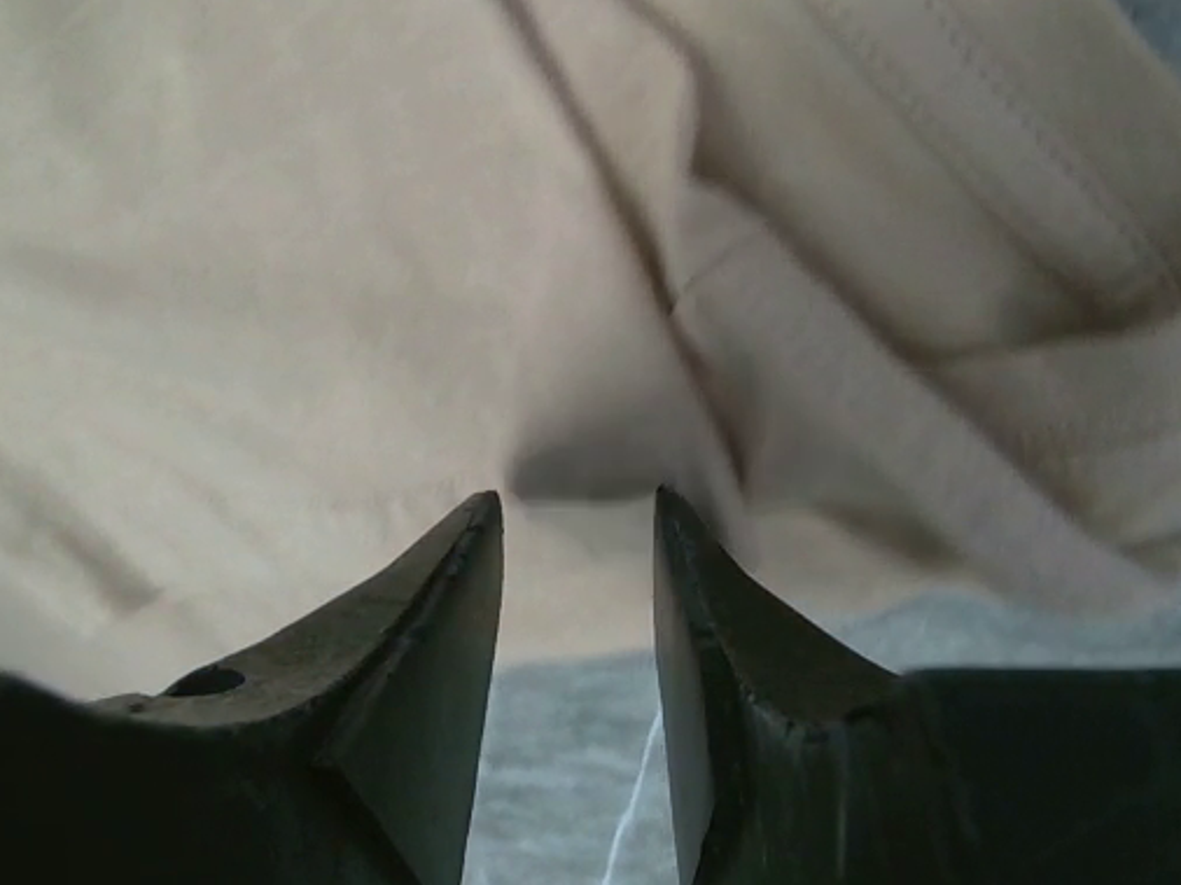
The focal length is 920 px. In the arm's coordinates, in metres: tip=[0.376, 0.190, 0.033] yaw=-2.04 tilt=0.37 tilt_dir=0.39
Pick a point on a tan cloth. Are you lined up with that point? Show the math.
Tan cloth: pixel (304, 197)
Spot straight below the gripper: (590, 483)
Error right in the picture ≈ -0.047 m
Error up in the picture ≈ 0.044 m
Picture right, in the arm's axes = (cos(yaw), sin(yaw)) = (cos(-2.04), sin(-2.04)) = (-0.452, -0.892)
Picture up, in the arm's axes = (-sin(yaw), cos(yaw)) = (0.892, -0.452)
Move = error right × picture right + error up × picture up = -0.047 × (-0.452, -0.892) + 0.044 × (0.892, -0.452) = (0.060, 0.022) m
New position = tip + move = (0.376, 0.190) + (0.060, 0.022) = (0.436, 0.212) m
Distance to move = √(0.060² + 0.022²) = 0.064 m
Lined up (within 0.02 m)? 0.064 ≥ 0.02, so no
